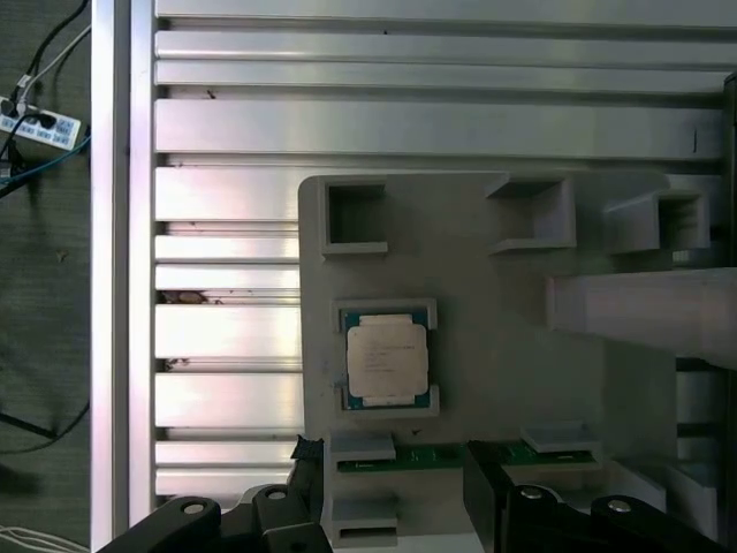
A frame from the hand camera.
Please report the distance between the lens and the slatted aluminium table near (220,128).
26 cm.
Range to pixel (323,141)?
27 cm.
What is the distance between the camera and pixel (513,432)?
26 cm.
Please report the distance between the lens and pixel (62,522).
110 cm.
